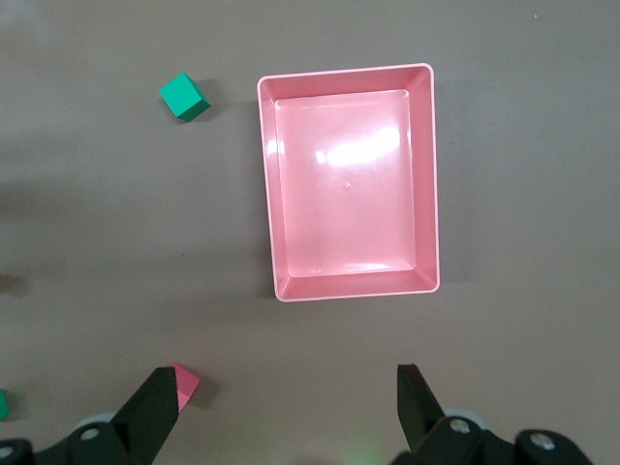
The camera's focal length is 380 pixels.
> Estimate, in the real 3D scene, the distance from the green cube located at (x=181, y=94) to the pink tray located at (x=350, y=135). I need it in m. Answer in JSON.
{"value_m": 0.267}
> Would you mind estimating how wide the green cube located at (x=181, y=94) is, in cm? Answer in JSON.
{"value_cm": 5.5}
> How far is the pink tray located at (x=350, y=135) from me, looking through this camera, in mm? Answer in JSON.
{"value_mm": 609}
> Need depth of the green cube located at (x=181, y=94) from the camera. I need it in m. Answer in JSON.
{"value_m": 0.563}
